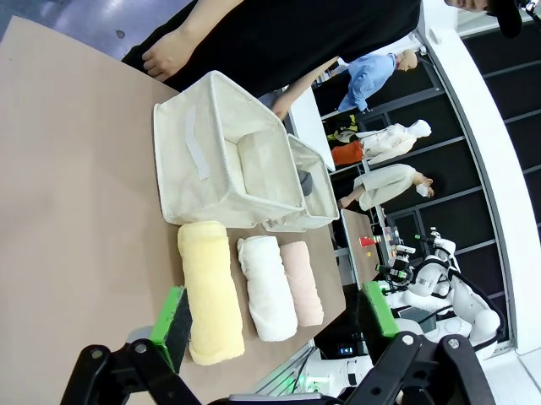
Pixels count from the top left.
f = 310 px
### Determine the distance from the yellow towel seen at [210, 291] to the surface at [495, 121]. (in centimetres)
467.5

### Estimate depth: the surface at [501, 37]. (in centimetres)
336.1

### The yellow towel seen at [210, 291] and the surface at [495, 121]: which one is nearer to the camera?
yellow towel seen at [210, 291]

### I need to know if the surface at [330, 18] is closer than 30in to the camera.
yes

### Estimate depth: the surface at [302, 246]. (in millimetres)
757

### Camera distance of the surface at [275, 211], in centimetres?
57.3

